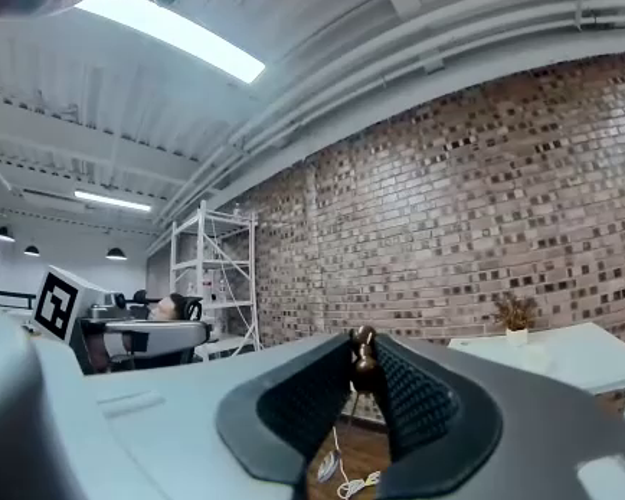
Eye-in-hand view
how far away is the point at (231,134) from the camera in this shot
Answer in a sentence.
The z-distance from the camera to the point at (231,134) is 2.43 m.
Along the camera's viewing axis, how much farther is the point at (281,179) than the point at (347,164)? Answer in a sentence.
In this image, the point at (281,179) is behind the point at (347,164) by roughly 0.60 m.
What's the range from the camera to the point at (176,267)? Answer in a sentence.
The camera is separated from the point at (176,267) by 2.45 m.
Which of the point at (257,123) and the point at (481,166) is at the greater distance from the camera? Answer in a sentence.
In terms of distance to the camera, between the point at (257,123) and the point at (481,166) the larger belongs to the point at (257,123).
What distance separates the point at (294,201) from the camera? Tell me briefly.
The point at (294,201) sits 2.07 m from the camera.
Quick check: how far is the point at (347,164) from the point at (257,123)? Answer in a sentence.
A straight line from the point at (347,164) to the point at (257,123) would be 0.91 m long.
